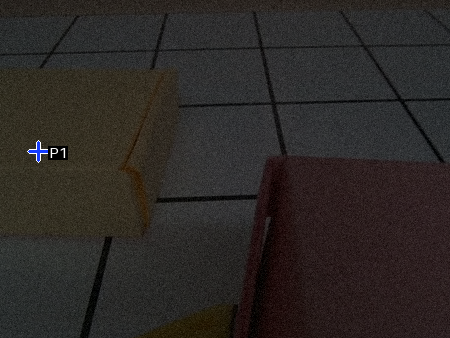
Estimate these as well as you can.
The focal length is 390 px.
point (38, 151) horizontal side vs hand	Left.
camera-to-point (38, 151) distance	18.5 centimetres.
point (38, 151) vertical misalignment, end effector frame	Up 0.4 centimetres.
